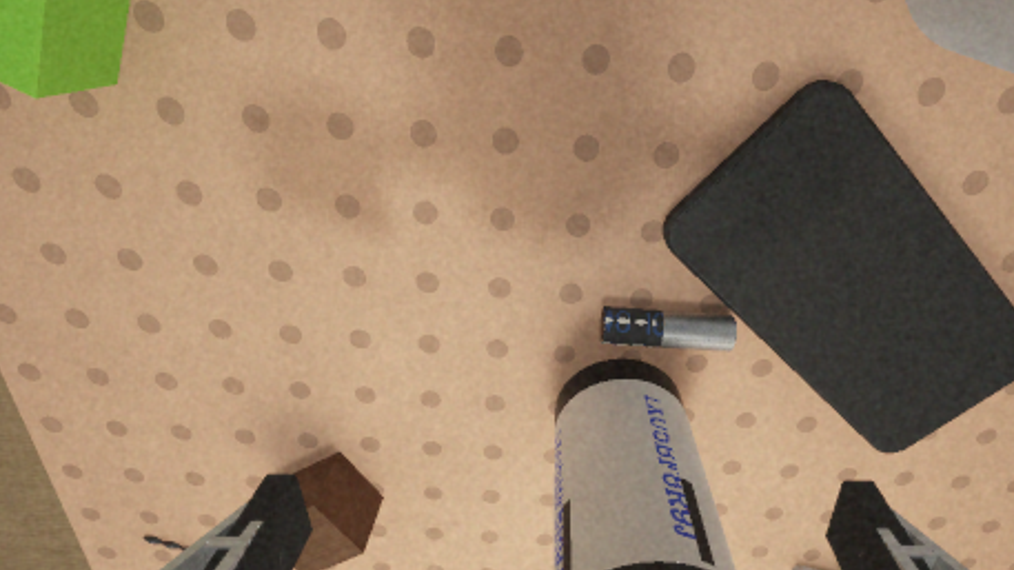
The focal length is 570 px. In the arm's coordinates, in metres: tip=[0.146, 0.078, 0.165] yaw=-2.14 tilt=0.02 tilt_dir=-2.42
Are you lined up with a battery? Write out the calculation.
Battery: pixel (668, 329)
Spot straight below the gripper: (563, 280)
Error right in the image ≈ 0.038 m
Error up in the image ≈ -0.013 m
Image right, in the arm's axes = (cos(yaw), sin(yaw)) = (cos(-2.14), sin(-2.14)) = (-0.539, -0.842)
Image up, in the arm's axes = (-sin(yaw), cos(yaw)) = (0.842, -0.539)
Move = error right * image right + error up * image up = 0.038 * (-0.539, -0.842) + (-0.013) * (0.842, -0.539) = (-0.031, -0.025) m
New position = tip + move = (0.146, 0.078) + (-0.031, -0.025) = (0.115, 0.053) m
Distance to move = sqrt((-0.031)^2 + (-0.025)^2) = 0.040 m
Lined up (within 0.02 m)? 0.040 >= 0.02, so no
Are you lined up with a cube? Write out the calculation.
Cube: pixel (336, 513)
Spot straight below the gripper: (563, 280)
Error right in the image ≈ -0.094 m
Error up in the image ≈ -0.094 m
Image right, in the arm's axes = (cos(yaw), sin(yaw)) = (cos(-2.14), sin(-2.14)) = (-0.539, -0.842)
Image up, in the arm's axes = (-sin(yaw), cos(yaw)) = (0.842, -0.539)
Move = error right * image right + error up * image up = -0.094 * (-0.539, -0.842) + (-0.094) * (0.842, -0.539) = (-0.028, 0.130) m
New position = tip + move = (0.146, 0.078) + (-0.028, 0.130) = (0.118, 0.208) m
Distance to move = sqrt((-0.028)^2 + 0.130^2) = 0.133 m
Lined up (within 0.02 m)? 0.133 >= 0.02, so no
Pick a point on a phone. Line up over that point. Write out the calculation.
Phone: pixel (850, 271)
Spot straight below the gripper: (563, 280)
Error right in the image ≈ 0.103 m
Error up in the image ≈ 0.008 m
Image right, in the arm's axes = (cos(yaw), sin(yaw)) = (cos(-2.14), sin(-2.14)) = (-0.539, -0.842)
Image up, in the arm's axes = (-sin(yaw), cos(yaw)) = (0.842, -0.539)
Move = error right * image right + error up * image up = 0.103 * (-0.539, -0.842) + 0.008 * (0.842, -0.539) = (-0.049, -0.091) m
New position = tip + move = (0.146, 0.078) + (-0.049, -0.091) = (0.097, -0.013) m
Distance to move = sqrt((-0.049)^2 + (-0.091)^2) = 0.103 m
Lined up before the move (within 0.02 m)? 0.103 >= 0.02, so no
